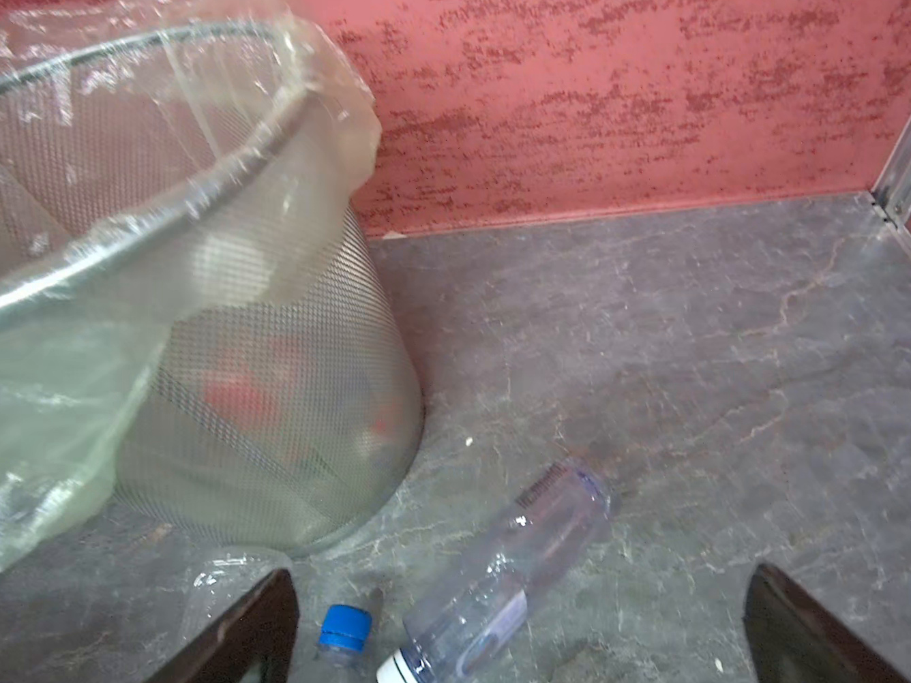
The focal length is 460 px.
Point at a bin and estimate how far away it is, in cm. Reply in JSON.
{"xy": [264, 430], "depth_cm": 26.4}
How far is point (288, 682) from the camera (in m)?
0.273
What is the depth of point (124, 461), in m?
0.223
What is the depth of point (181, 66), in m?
0.311
